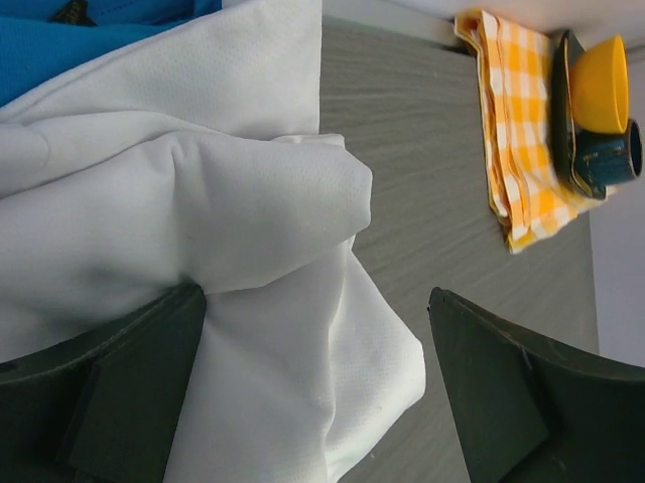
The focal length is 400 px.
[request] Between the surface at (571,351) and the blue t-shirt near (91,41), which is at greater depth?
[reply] blue t-shirt near (91,41)
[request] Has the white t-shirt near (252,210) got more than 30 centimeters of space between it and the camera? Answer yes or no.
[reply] no
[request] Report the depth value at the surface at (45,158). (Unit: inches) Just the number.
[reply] 4.2
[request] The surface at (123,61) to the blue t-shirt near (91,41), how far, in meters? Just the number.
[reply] 0.014
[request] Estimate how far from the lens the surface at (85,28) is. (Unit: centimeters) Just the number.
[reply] 12.2
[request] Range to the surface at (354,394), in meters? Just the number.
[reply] 0.150
